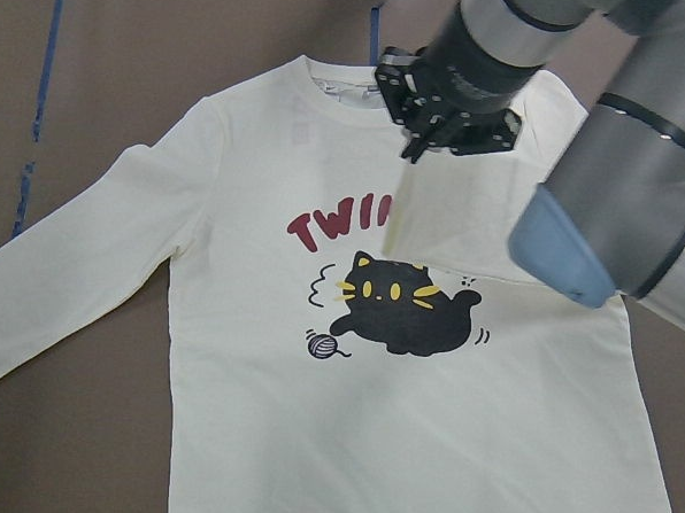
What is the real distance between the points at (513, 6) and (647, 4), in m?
0.62
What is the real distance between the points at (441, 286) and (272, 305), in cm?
18.6
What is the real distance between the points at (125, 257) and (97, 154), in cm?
14.4
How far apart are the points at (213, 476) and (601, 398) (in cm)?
40.6
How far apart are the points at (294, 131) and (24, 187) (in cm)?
31.8
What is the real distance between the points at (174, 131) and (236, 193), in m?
0.12
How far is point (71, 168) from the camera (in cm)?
93.5
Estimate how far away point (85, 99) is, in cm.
96.9
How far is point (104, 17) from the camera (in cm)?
100.3
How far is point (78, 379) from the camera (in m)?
0.85
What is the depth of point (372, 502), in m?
0.79
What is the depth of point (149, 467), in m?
0.81
